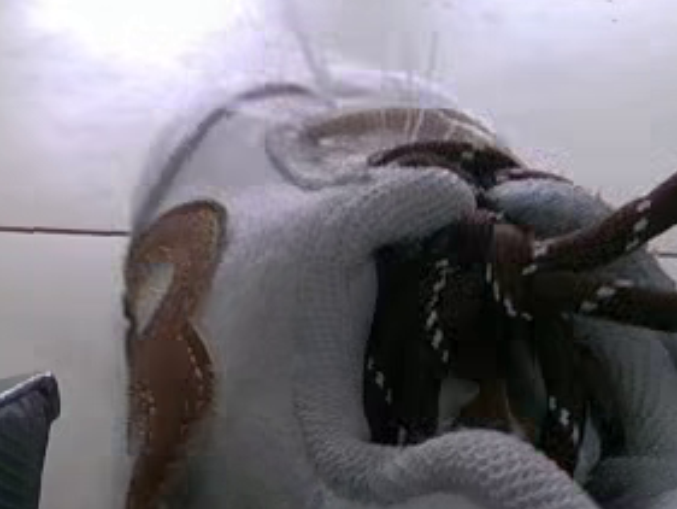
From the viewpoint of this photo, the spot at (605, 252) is 82 millimetres away.
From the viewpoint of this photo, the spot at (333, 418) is 78 millimetres away.
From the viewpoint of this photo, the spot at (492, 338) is 86 millimetres away.
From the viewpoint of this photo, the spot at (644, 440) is 82 millimetres away.
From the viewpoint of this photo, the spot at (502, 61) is 302 millimetres away.
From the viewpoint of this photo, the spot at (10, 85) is 277 millimetres away.
